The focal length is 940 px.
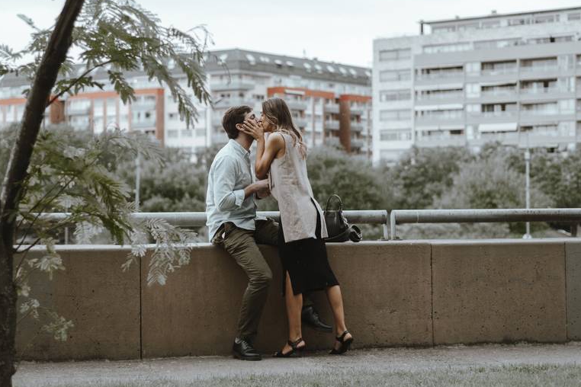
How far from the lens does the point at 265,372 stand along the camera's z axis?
672 cm

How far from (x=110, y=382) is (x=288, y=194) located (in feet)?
6.99

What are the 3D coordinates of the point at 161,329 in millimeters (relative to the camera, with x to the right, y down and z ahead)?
(-1038, 1093, 7556)

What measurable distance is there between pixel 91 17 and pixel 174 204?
70211 mm

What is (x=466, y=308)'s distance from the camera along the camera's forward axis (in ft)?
26.4

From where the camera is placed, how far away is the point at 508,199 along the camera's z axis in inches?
2824

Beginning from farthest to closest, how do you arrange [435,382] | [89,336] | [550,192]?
[550,192] > [89,336] > [435,382]

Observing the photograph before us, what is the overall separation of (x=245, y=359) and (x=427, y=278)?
172 cm

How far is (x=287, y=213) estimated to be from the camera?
7.47m

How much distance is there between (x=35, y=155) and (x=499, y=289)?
4.78 meters

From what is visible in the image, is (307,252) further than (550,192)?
No

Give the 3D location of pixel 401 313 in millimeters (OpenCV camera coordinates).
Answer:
(932, 1009, 7960)

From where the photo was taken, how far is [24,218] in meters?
4.54

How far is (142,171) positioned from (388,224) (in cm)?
6822

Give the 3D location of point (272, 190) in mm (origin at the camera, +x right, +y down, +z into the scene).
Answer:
(-145, -28, 7640)

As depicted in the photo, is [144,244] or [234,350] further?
[234,350]

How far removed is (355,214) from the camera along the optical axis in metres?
7.96

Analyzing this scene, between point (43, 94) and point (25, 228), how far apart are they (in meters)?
0.86

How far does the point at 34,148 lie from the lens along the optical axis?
447cm

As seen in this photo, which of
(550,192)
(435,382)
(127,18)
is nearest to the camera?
(127,18)

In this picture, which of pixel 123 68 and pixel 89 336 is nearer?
pixel 123 68

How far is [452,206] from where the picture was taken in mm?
74002

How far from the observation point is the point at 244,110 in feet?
25.3
